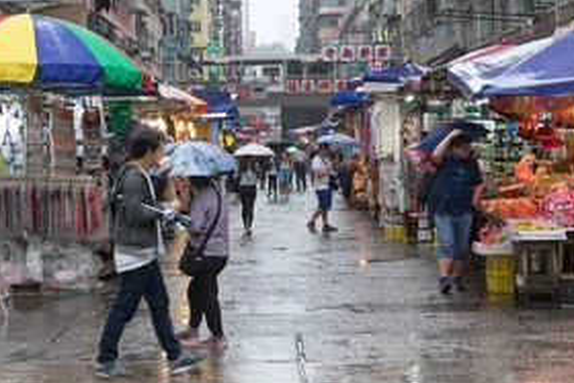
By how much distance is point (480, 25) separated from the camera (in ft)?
148

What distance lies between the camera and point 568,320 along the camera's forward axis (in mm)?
12417

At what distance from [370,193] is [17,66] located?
754 inches

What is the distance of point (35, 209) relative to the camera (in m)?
15.2

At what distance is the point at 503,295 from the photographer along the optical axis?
1430cm

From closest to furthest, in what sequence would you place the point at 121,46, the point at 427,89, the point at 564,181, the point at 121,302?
the point at 121,302 < the point at 564,181 < the point at 427,89 < the point at 121,46

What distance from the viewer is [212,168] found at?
1125 centimetres

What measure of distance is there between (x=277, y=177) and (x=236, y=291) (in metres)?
38.1

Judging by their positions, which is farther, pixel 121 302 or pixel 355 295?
pixel 355 295

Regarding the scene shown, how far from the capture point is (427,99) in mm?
23807

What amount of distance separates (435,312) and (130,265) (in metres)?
4.30

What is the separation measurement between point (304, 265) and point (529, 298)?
18.8 ft

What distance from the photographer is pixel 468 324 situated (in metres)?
12.2

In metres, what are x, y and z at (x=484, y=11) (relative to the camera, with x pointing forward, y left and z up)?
(43.32, -6.61, 6.02)

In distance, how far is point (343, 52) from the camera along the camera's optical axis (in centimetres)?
6602

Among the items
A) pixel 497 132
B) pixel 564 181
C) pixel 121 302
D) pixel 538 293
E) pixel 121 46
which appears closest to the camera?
pixel 121 302

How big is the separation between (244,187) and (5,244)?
40.0 ft

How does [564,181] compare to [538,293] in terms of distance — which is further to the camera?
[564,181]

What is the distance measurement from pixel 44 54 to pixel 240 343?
4973mm

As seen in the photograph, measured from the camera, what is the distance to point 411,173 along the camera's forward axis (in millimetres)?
24075

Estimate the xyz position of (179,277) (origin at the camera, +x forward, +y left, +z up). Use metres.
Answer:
(17.54, 1.45, -1.16)

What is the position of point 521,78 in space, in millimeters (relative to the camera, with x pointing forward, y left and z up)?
(12477, -2255, 1084)
